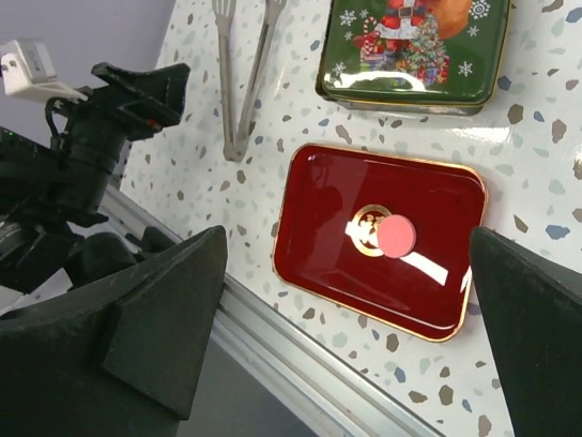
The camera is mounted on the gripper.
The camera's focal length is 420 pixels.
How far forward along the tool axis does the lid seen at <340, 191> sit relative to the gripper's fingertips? 22.5 centimeters
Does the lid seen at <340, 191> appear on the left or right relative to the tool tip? left
